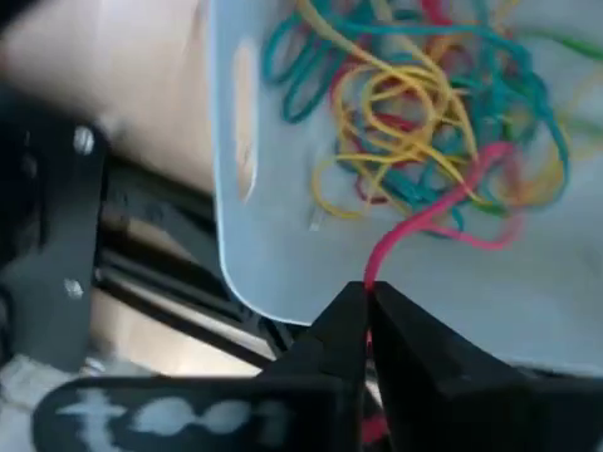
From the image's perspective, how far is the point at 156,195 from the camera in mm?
217

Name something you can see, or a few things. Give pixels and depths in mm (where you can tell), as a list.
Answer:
- red band [372,269]
- black frame rail [57,252]: 249 mm

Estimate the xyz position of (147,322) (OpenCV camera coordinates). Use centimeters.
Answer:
(-11.0, 6.9, 30.1)

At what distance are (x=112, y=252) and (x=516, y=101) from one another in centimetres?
23.2

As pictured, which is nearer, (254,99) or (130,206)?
(254,99)

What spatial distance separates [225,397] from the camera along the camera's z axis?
3.5 cm

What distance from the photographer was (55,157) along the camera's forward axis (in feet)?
0.701

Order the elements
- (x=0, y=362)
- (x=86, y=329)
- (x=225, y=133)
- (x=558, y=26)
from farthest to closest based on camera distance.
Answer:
(x=0, y=362)
(x=86, y=329)
(x=558, y=26)
(x=225, y=133)

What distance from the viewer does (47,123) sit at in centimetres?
20.5

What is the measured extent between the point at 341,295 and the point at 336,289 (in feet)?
0.285

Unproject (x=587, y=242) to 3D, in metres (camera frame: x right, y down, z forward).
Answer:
(0.147, 0.009, 0.196)

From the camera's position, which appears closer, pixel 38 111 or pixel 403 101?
pixel 403 101

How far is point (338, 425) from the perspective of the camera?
3.5 cm

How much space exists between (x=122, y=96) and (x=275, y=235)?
0.111m

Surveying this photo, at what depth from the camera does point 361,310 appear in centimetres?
8.5

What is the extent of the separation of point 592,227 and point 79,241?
0.277m

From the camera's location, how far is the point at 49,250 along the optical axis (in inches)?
9.82

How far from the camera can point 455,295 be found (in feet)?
0.585
